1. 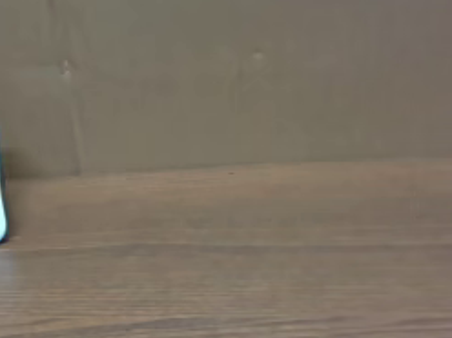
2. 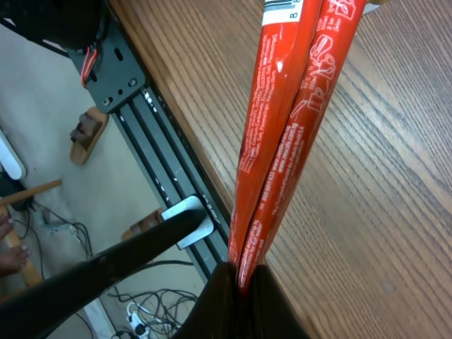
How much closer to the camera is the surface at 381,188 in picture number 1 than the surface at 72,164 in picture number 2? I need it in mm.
1076 millimetres
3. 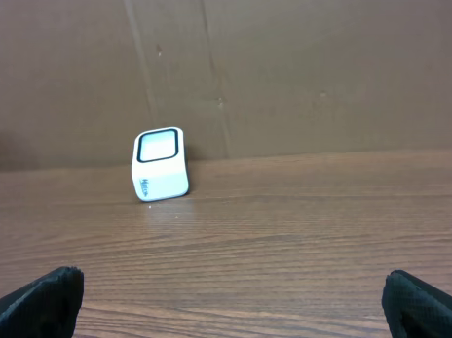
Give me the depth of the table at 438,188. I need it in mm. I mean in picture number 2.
around 276 millimetres
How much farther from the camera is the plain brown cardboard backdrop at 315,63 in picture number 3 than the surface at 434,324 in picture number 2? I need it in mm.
267 millimetres
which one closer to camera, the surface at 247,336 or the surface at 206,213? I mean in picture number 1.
the surface at 247,336
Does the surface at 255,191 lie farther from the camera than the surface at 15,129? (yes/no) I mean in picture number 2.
no
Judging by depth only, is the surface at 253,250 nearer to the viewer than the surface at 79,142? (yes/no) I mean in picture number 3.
yes
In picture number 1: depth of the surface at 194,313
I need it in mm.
around 410 millimetres
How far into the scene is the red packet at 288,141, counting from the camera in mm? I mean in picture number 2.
around 81 millimetres
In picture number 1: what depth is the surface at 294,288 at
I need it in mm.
around 436 millimetres
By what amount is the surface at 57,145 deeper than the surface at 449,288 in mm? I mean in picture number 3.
around 456 millimetres
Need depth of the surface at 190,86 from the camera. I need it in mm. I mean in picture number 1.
around 605 millimetres
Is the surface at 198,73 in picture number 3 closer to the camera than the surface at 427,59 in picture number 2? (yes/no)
no
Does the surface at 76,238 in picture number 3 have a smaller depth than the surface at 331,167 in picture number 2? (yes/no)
no
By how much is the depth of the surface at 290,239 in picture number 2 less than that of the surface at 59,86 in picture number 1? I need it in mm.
272 millimetres
